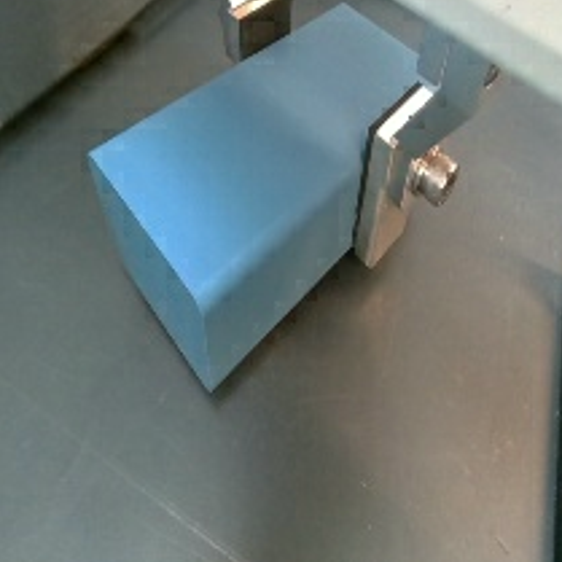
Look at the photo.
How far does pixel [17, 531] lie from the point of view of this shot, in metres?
It's about 0.103 metres away.
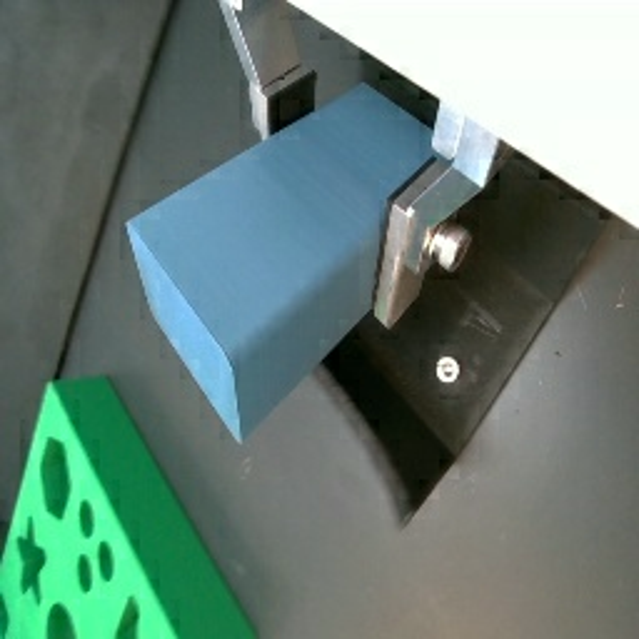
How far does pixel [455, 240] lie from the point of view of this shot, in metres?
It's about 0.112 metres away.
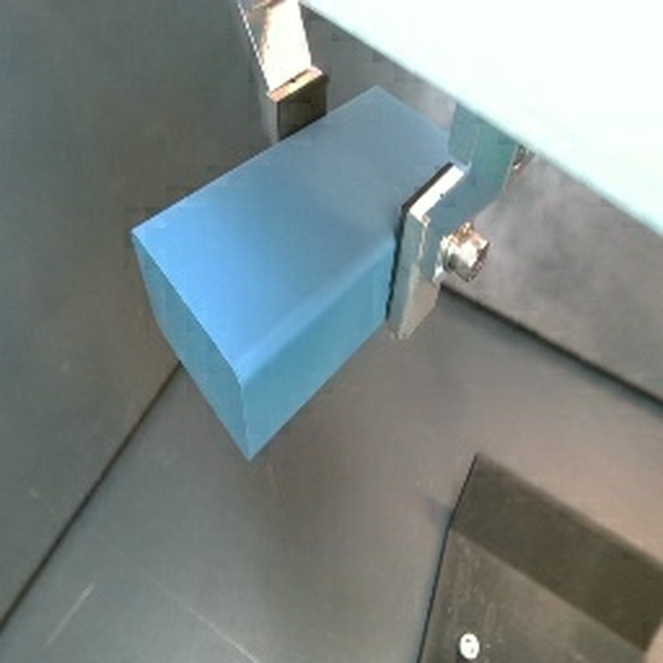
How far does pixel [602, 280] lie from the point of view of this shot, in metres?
It's about 0.316 metres away.
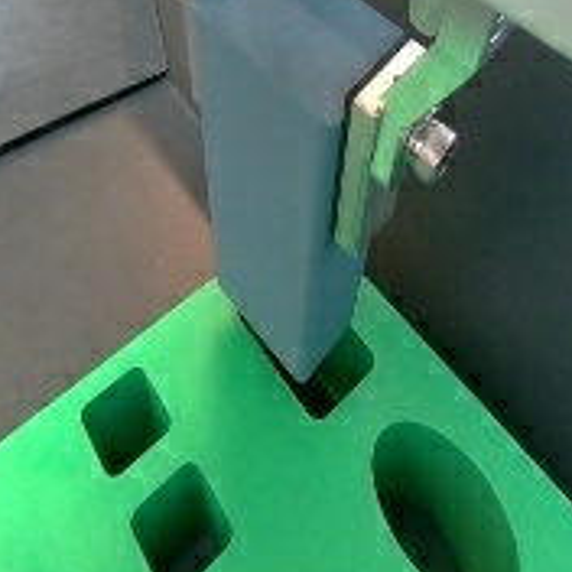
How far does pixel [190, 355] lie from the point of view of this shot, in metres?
It's about 0.207 metres away.
